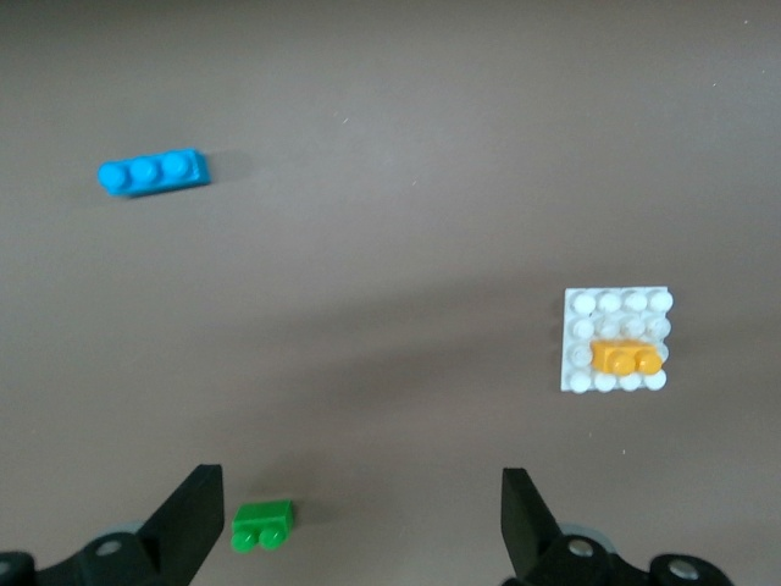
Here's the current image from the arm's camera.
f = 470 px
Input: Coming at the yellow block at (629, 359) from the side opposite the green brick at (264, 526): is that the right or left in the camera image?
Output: right
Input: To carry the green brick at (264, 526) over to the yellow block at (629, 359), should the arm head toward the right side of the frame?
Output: yes
